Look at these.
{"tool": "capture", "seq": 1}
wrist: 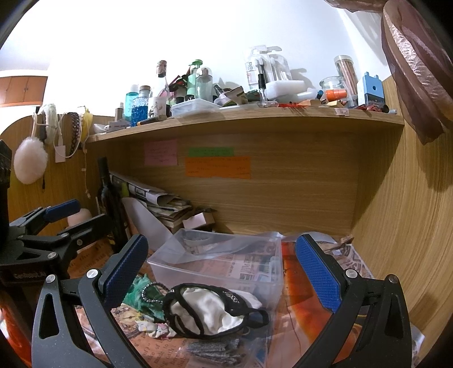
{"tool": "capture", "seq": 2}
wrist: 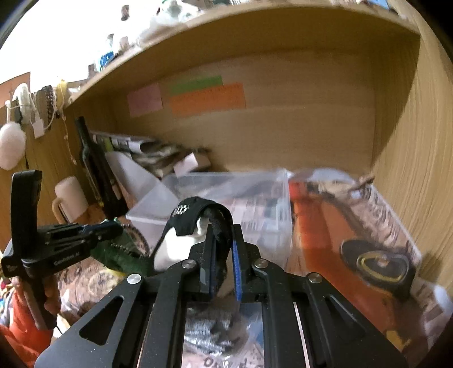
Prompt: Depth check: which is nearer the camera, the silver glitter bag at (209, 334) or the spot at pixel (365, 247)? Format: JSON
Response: {"result": "silver glitter bag at (209, 334)"}

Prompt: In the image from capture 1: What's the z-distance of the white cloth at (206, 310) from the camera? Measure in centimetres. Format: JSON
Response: {"result_cm": 20.4}

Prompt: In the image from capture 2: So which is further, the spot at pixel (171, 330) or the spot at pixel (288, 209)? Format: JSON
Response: {"result": "spot at pixel (288, 209)"}

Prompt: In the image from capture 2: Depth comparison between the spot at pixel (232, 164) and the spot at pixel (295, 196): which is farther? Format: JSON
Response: {"result": "spot at pixel (232, 164)"}

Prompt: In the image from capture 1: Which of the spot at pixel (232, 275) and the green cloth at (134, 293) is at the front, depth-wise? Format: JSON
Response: {"result": "green cloth at (134, 293)"}

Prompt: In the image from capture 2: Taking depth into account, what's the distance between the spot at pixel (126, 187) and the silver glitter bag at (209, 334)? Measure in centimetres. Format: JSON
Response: {"result_cm": 38.6}

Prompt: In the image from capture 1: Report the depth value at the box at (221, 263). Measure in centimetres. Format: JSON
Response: {"result_cm": 41.3}

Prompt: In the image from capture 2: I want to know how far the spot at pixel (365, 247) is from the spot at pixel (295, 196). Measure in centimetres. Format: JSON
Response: {"result_cm": 21.2}

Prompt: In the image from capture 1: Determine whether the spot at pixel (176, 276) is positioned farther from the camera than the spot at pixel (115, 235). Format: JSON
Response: {"result": false}

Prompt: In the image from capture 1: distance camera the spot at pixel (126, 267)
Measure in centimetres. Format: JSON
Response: {"result_cm": 7.7}

